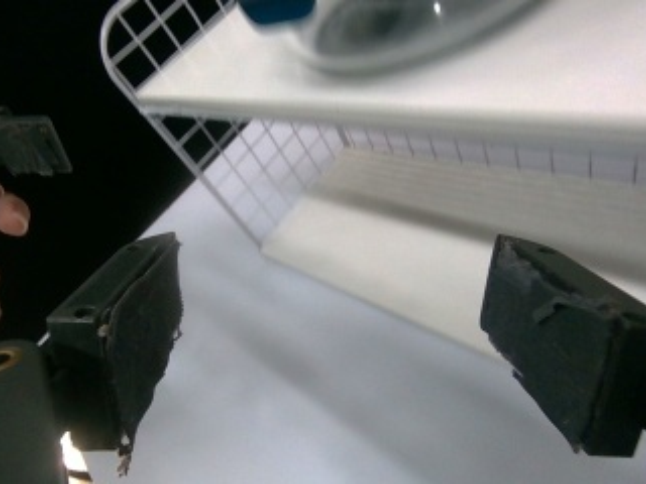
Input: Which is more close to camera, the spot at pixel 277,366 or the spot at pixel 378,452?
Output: The spot at pixel 378,452
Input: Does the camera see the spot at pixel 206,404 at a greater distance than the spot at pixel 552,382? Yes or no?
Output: Yes
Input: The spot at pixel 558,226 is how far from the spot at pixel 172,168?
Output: Roughly 105.7 cm
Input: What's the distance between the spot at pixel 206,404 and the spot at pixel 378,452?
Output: Roughly 15.4 cm
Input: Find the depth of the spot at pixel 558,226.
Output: Roughly 31.6 cm
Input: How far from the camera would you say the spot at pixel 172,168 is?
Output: Roughly 118.0 cm
